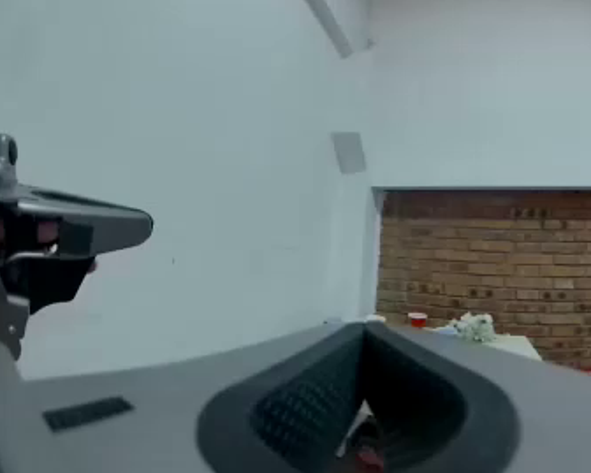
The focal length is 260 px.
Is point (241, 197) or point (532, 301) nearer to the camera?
point (241, 197)

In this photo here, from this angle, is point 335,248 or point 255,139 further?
point 335,248

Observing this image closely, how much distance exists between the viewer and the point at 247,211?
0.833m

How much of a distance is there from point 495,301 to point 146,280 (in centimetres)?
137.0

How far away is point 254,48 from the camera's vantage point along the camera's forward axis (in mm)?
753

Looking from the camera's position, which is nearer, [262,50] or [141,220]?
[141,220]

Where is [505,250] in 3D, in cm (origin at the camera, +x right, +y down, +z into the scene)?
(100.1, 10.6, 103.0)

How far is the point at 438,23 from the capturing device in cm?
110.7

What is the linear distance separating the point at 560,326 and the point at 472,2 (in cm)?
195.7

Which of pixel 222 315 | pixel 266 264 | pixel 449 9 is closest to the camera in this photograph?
pixel 222 315

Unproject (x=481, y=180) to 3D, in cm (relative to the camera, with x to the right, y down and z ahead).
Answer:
(83.5, -23.9, 98.6)

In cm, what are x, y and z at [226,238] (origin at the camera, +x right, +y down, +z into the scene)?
(-19.7, 0.7, 77.5)

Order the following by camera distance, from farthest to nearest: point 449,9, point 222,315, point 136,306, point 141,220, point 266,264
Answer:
point 449,9
point 266,264
point 222,315
point 136,306
point 141,220

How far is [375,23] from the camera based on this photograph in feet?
4.400

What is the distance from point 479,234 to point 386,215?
513 mm

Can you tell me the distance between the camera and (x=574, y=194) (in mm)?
827

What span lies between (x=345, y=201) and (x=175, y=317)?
93.4 centimetres

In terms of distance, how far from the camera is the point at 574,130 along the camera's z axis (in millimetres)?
716

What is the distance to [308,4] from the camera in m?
0.930

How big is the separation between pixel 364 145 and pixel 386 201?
365 millimetres

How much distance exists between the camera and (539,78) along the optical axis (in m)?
0.798

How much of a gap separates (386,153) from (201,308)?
42.22 inches

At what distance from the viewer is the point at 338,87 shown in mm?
1221
